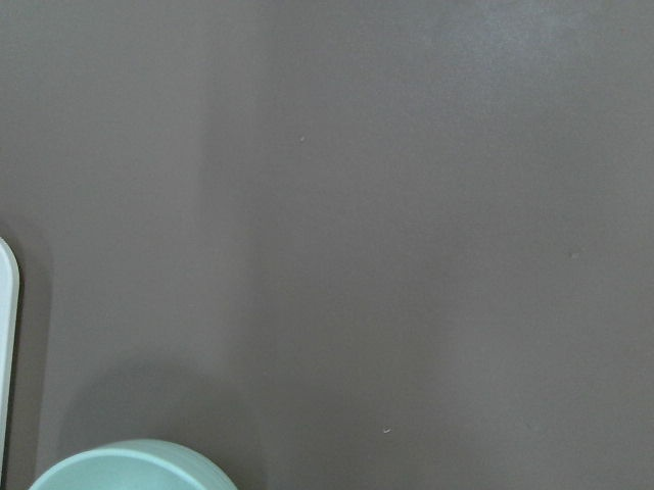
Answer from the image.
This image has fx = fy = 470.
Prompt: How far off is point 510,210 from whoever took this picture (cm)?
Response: 25.4 centimeters

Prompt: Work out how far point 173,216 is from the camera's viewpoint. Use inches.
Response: 11.2 inches

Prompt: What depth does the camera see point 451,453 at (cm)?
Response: 26.0 centimeters

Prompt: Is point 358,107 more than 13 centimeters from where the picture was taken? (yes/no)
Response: yes

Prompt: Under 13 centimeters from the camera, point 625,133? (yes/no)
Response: no

